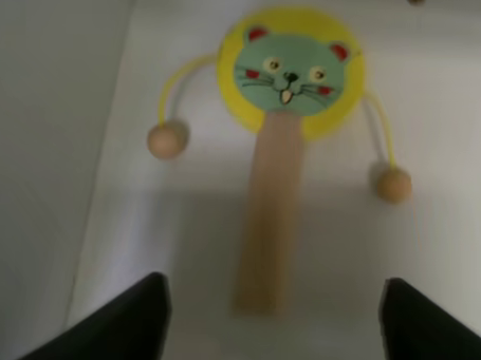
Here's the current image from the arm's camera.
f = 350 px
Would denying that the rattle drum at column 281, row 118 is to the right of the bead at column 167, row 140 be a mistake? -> yes
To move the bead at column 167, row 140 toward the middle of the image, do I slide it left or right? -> right
